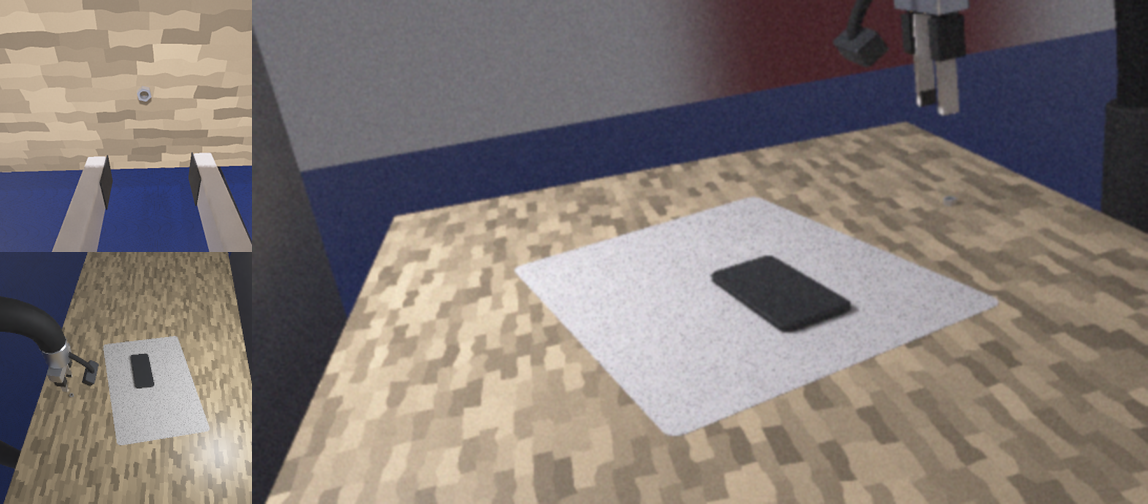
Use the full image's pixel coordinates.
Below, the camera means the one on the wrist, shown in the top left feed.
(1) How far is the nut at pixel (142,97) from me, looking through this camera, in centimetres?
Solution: approx. 18.7 centimetres
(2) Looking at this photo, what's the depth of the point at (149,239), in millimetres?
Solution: approx. 1943 millimetres
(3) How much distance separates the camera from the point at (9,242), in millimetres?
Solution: approx. 2112 millimetres
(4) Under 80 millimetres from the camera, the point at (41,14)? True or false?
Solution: false
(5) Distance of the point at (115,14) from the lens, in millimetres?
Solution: approx. 151 millimetres
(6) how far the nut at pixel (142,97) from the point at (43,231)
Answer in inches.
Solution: approx. 85.5 inches
